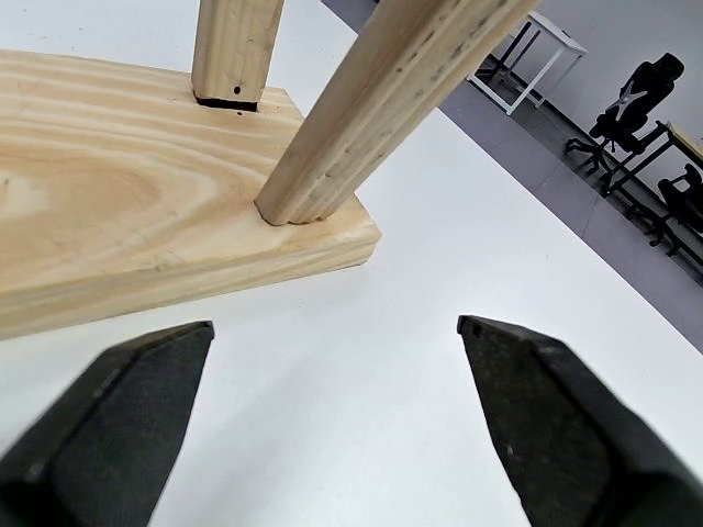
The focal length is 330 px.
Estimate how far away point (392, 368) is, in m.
0.18
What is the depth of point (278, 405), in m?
0.15
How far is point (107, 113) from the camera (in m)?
0.16
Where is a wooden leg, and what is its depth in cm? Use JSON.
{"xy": [419, 46], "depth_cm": 10.6}
